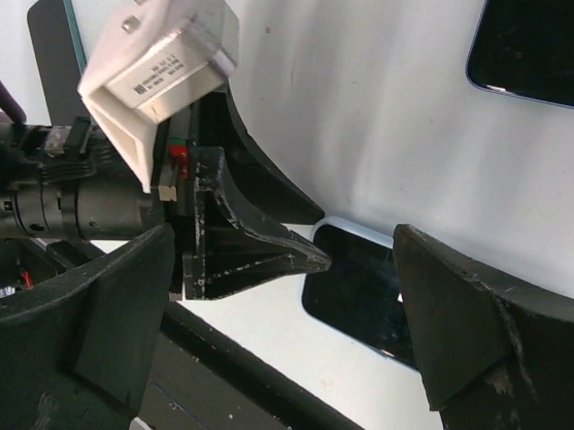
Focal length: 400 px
The estimated depth of the phone at (357, 298) from the camera is 10.1 inches.
The TCP must translate sideways to align with the phone at (357, 298), by 1.8 inches right.
